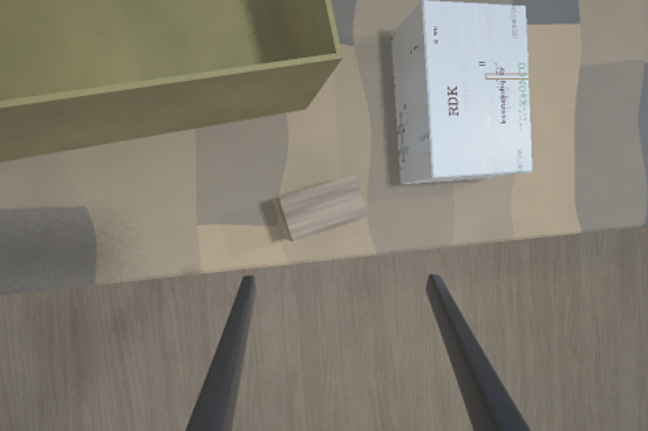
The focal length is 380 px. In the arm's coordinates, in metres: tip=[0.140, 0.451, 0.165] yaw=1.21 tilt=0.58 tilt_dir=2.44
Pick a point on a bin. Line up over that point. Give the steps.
Bin: at (125, 6)
Going straight down, the gripper lands at: (299, 259)
Offset right in the image ≈ -0.089 m
Offset up in the image ≈ 0.132 m
Image right, in the arm's axes = (cos(yaw), sin(yaw)) = (cos(1.21), sin(1.21)) = (0.353, 0.936)
Image up, in the arm's axes = (-sin(yaw), cos(yaw)) = (-0.936, 0.353)
Move = offset right * image right + offset up * image up = -0.089 * (0.353, 0.936) + 0.132 * (-0.936, 0.353) = (-0.155, -0.037) m
New position = tip + move = (0.140, 0.451) + (-0.155, -0.037) = (-0.015, 0.414) m
Length of the move = sqrt((-0.155)^2 + (-0.037)^2) = 0.159 m
Already lined up (within 0.02 m)? 0.159 >= 0.02, so no
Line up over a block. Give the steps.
Block: at (320, 209)
Going straight down, the gripper lands at: (299, 259)
Offset right in the image ≈ 0.006 m
Offset up in the image ≈ 0.028 m
Image right, in the arm's axes = (cos(yaw), sin(yaw)) = (cos(1.21), sin(1.21)) = (0.353, 0.936)
Image up, in the arm's axes = (-sin(yaw), cos(yaw)) = (-0.936, 0.353)
Move = offset right * image right + offset up * image up = 0.006 * (0.353, 0.936) + 0.028 * (-0.936, 0.353) = (-0.024, 0.015) m
New position = tip + move = (0.140, 0.451) + (-0.024, 0.015) = (0.116, 0.466) m
Length of the move = sqrt((-0.024)^2 + 0.015^2) = 0.028 m
Already lined up (within 0.02 m)? 0.028 >= 0.02, so no
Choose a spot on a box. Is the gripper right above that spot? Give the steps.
Box: at (461, 92)
Going straight down, the gripper lands at: (299, 259)
Offset right in the image ≈ 0.081 m
Offset up in the image ≈ 0.091 m
Image right, in the arm's axes = (cos(yaw), sin(yaw)) = (cos(1.21), sin(1.21)) = (0.353, 0.936)
Image up, in the arm's axes = (-sin(yaw), cos(yaw)) = (-0.936, 0.353)
Move = offset right * image right + offset up * image up = 0.081 * (0.353, 0.936) + 0.091 * (-0.936, 0.353) = (-0.057, 0.108) m
New position = tip + move = (0.140, 0.451) + (-0.057, 0.108) = (0.083, 0.559) m
Length of the move = sqrt((-0.057)^2 + 0.108^2) = 0.122 m
Lined up (within 0.02 m)? 0.122 >= 0.02, so no
